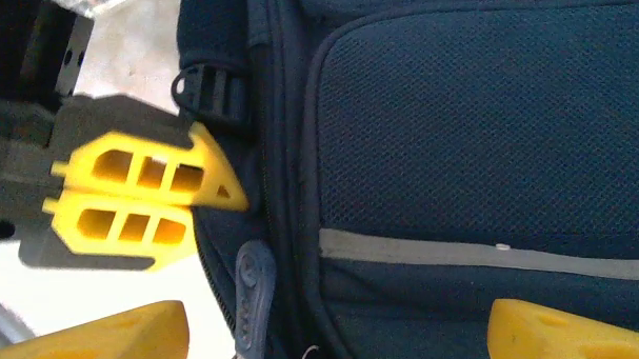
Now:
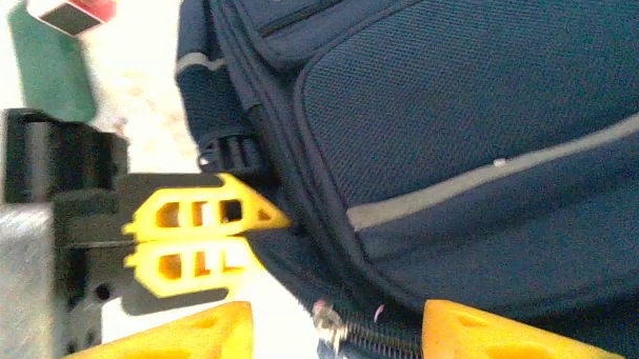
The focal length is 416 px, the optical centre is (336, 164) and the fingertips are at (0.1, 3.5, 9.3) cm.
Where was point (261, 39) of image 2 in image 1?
out of view
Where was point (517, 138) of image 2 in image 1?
[533, 225]
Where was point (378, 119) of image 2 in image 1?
[396, 132]
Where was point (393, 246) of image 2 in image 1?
[354, 292]
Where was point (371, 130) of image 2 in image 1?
[382, 142]
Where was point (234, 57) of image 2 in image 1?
out of view
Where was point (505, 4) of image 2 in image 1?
[584, 60]
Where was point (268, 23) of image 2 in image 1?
out of view
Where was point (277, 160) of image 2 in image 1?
[263, 124]
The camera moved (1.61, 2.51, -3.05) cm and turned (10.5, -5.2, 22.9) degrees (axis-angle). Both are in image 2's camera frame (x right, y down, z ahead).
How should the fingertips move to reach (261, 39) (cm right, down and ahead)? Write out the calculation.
In image 1: out of view, so can't triangulate
Estimated depth ≈ 24.3 cm
Right of the camera = (x - centre x) × depth / focal length = (261 - 336) × 24.3 / 416 = -4.4 cm
Down from the camera = (y - centre y) × depth / focal length = (39 - 164) × 24.3 / 416 = -7.3 cm
Offset = (right, down, depth) - fingertips = (-4.4, -7.3, 24.3) - (0.1, 3.5, 9.3) = (-4.5, -10.8, 15.0) cm
Would closing now pinch that exact spot? no
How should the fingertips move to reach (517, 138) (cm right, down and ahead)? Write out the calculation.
In image 1: (533, 225)
Lens distortion: small
Corrected for the turn = (533, 225) rotated by (-10.5, 5.2, -22.9) degrees = (612, 211)
Parallax in x = 612 - 517 = 95 px
Pixels from centre = 612 - 336 = 276 px
Depth = (focal length × move right - pixels from centre × move ahead) / parallax = (416 × 1.61 - 276 × (-3.05)) / 95 = (669.76 - (-841.8)) / 95 = 1511.56 / 95 = 15.9 cm
Right of the camera = (x - centre x) × depth / focal length = (517 - 336) × 15.9 / 416 = 6.9 cm
Down from the camera = (y - centre y) × depth / focal length = (138 - 164) × 15.9 / 416 = -1.0 cm
Offset = (right, down, depth) - fingertips = (6.9, -1.0, 15.9) - (0.1, 3.5, 9.3) = (6.8, -4.5, 6.6) cm
Would closing now pinch that exact spot? no
